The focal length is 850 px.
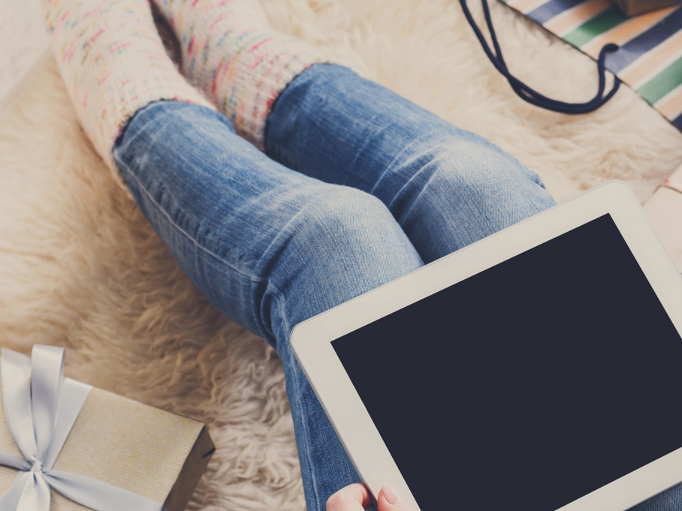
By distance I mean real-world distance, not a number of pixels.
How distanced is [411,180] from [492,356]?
0.24m

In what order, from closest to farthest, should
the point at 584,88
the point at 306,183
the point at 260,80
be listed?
1. the point at 306,183
2. the point at 260,80
3. the point at 584,88

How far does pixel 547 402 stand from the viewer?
1.95ft

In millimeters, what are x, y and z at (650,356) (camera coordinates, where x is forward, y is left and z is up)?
(613, -207, -69)

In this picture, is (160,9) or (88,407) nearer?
(88,407)

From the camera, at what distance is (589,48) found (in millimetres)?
1122

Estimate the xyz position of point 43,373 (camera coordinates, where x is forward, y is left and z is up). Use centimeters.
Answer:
(68, 25, -10)

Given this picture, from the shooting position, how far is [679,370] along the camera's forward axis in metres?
0.62

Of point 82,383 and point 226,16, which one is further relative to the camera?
point 226,16

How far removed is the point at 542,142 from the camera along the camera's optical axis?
1061 millimetres

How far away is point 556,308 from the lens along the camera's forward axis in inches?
23.9

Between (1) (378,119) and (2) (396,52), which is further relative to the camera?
(2) (396,52)

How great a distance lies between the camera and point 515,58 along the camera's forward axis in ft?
3.63

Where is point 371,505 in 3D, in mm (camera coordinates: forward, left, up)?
(575, -19, -168)

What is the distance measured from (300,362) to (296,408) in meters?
0.12

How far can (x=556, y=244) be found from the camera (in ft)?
2.02

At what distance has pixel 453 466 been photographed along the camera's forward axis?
575mm

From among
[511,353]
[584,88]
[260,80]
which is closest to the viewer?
[511,353]

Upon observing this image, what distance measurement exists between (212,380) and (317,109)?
0.99ft

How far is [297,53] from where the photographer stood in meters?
0.92

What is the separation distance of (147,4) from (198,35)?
0.10m

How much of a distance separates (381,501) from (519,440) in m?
0.10

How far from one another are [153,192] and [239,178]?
0.33 feet
